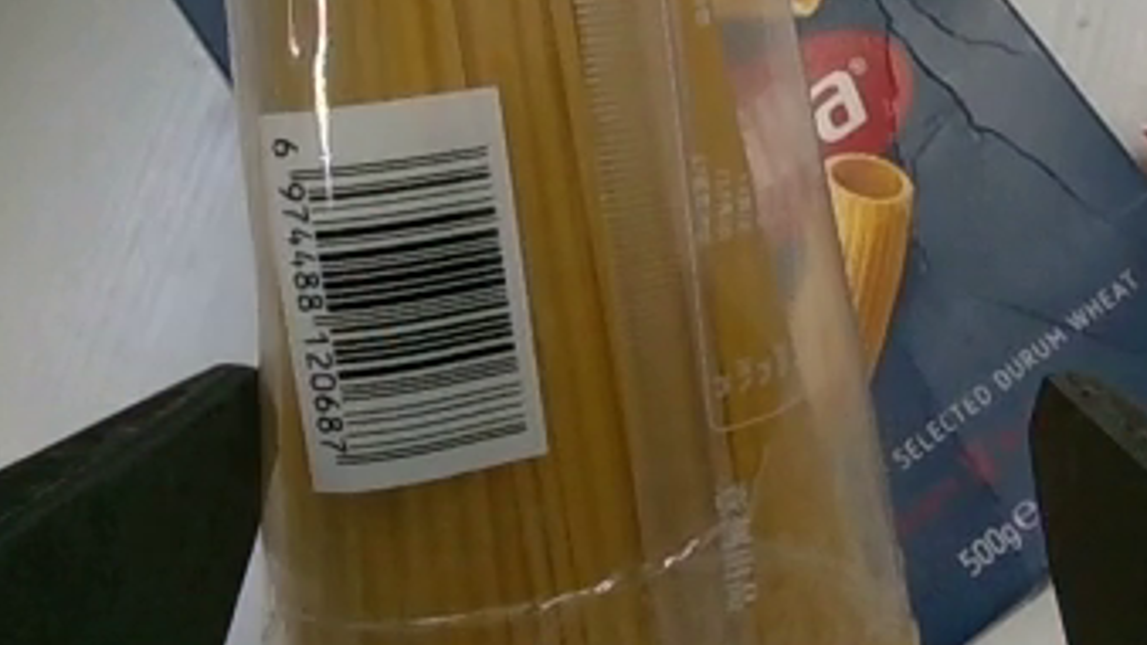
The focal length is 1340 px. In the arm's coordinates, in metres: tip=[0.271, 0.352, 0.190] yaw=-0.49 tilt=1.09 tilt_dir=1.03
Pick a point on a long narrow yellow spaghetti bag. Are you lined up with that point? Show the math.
Long narrow yellow spaghetti bag: pixel (588, 572)
Spot straight below the gripper: (646, 402)
Error right in the image ≈ -0.006 m
Error up in the image ≈ -0.018 m
Image right, in the arm's axes = (cos(yaw), sin(yaw)) = (cos(-0.49), sin(-0.49)) = (0.882, -0.471)
Image up, in the arm's axes = (-sin(yaw), cos(yaw)) = (0.471, 0.882)
Move = error right × image right + error up × image up = -0.006 × (0.882, -0.471) + (-0.018) × (0.471, 0.882) = (-0.014, -0.013) m
Goal = tip + move = (0.271, 0.352) + (-0.014, -0.013) = (0.257, 0.339) m
Distance to move = √((-0.014)² + (-0.013)²) = 0.019 m
Lined up (within 0.02 m)? 0.019 < 0.02, so yes
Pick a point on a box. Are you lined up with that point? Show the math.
Box: pixel (1050, 259)
Spot straight below the gripper: (646, 402)
Error right in the image ≈ 0.085 m
Error up in the image ≈ 0.038 m
Image right, in the arm's axes = (cos(yaw), sin(yaw)) = (cos(-0.49), sin(-0.49)) = (0.882, -0.471)
Image up, in the arm's axes = (-sin(yaw), cos(yaw)) = (0.471, 0.882)
Move = error right × image right + error up × image up = 0.085 × (0.882, -0.471) + 0.038 × (0.471, 0.882) = (0.093, -0.007) m
Goal = tip + move = (0.271, 0.352) + (0.093, -0.007) = (0.364, 0.345) m
Distance to move = √(0.093² + (-0.007)²) = 0.093 m
Lined up (within 0.02 m)? 0.093 ≥ 0.02, so no
